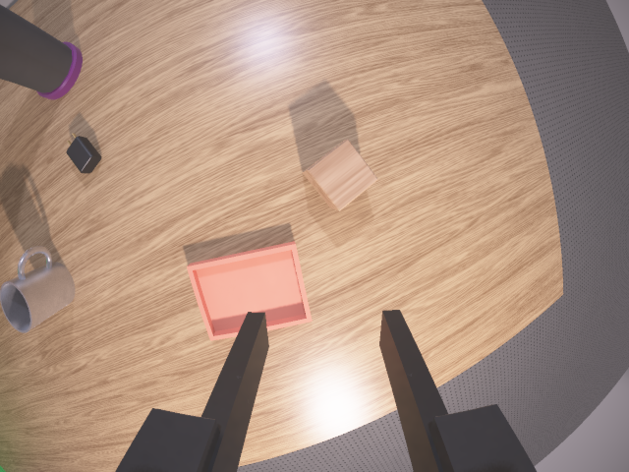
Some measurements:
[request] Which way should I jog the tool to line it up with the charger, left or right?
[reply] Left
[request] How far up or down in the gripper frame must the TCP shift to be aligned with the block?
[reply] 5 cm up
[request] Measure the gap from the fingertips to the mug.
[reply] 38 cm
